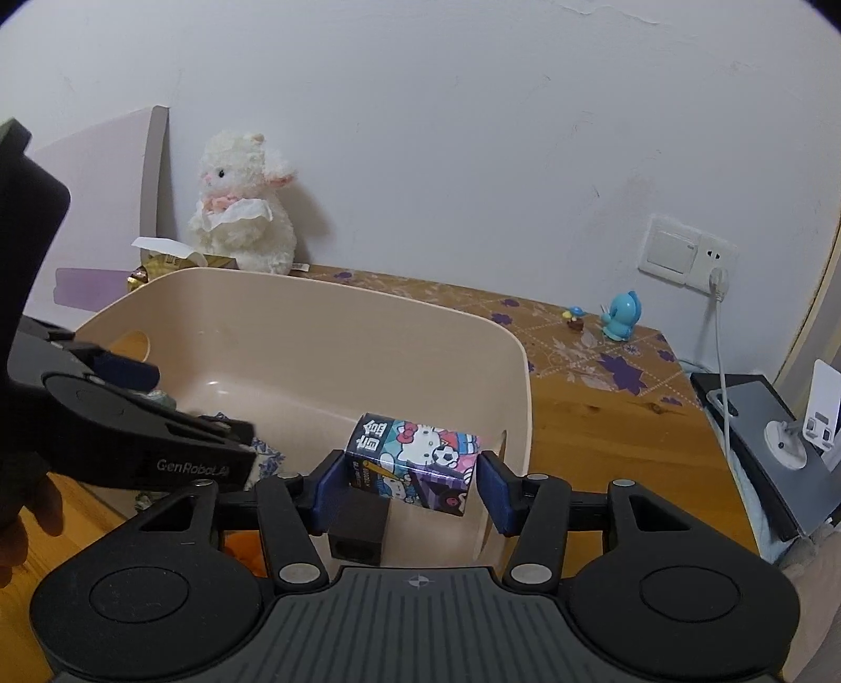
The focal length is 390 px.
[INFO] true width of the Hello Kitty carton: 1.1 inches.
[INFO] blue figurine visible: True.
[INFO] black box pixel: (x=358, y=531)
